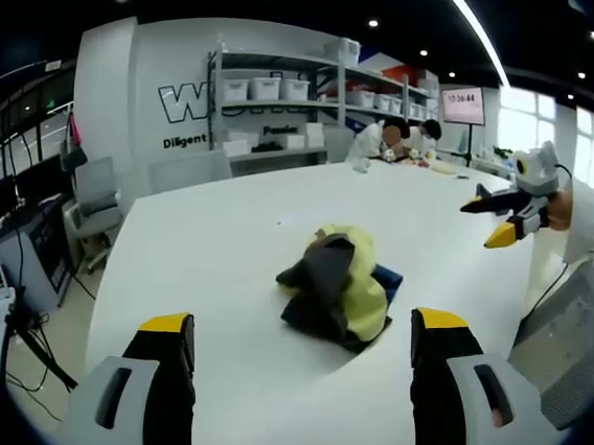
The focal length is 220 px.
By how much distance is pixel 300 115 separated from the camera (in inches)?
114.70

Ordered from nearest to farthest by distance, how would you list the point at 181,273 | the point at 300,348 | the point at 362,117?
the point at 300,348 → the point at 181,273 → the point at 362,117

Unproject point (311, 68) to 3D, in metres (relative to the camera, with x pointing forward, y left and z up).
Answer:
(2.431, -0.170, 2.049)

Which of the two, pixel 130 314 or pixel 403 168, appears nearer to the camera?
pixel 130 314

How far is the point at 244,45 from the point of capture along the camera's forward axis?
2.110m

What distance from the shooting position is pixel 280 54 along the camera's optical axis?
1.853 metres

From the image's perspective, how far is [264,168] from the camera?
8.997 ft

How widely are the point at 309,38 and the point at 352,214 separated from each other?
328.4 centimetres

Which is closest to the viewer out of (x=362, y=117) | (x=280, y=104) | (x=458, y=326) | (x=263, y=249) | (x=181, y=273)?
(x=458, y=326)

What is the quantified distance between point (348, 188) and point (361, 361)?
28.06 inches

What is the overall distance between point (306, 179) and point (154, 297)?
81.6cm

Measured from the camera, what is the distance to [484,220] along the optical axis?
0.547m

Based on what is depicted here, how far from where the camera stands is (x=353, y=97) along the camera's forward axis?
2.726 m

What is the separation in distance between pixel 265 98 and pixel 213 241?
1.985 m

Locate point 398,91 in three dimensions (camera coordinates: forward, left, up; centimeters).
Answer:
(323.9, -186.3, 240.6)

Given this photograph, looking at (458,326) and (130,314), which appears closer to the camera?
(458,326)

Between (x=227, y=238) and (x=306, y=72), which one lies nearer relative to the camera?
(x=227, y=238)

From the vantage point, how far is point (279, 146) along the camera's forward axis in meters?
2.312

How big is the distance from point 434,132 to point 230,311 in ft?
8.466

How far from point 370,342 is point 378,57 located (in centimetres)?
463.5

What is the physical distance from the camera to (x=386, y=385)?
0.191m

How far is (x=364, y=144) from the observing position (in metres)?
1.774

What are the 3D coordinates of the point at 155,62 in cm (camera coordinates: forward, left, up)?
(164.5, 166.8, 181.8)
